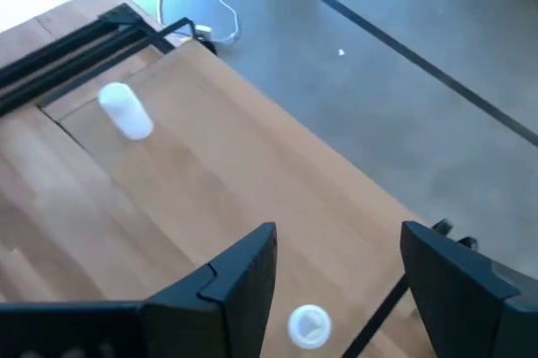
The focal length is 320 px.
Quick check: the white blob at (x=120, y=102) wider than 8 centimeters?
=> no
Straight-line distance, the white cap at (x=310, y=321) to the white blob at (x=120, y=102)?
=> 27.5 centimeters
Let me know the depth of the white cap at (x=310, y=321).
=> 24.5 centimeters
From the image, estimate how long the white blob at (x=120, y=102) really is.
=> 6.7 centimeters
